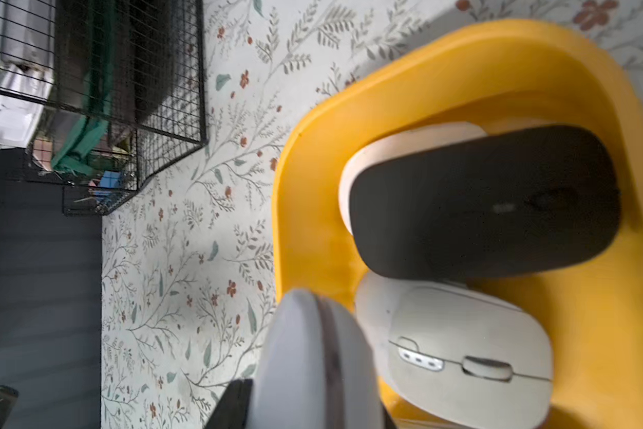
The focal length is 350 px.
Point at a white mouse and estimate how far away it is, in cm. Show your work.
Position in the image: (459, 350)
Endpoints: (433, 414), (470, 290)
Size in pixels = √((470 - 433)² + (414 - 290)²) = 129 px
Physical size ≈ 5.9 cm
Distance = focal length × physical size / size in pixels = 350 × 5.9 / 129 = 16.0 cm
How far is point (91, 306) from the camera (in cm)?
68.4
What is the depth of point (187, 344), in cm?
41.3
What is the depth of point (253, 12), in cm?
35.0
